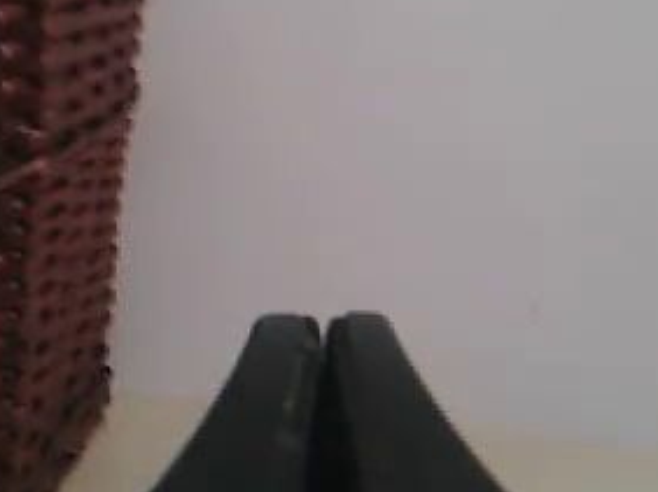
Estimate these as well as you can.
The camera is separated from the surface at (311, 64) by 64.4 centimetres.
The distance from the camera to the surface at (213, 40) is 63.9 centimetres.
The straight-line distance between the surface at (414, 8) and the surface at (311, 64) is 6.6 centimetres.
Measured from the camera, the surface at (414, 8) is 63.2 centimetres away.
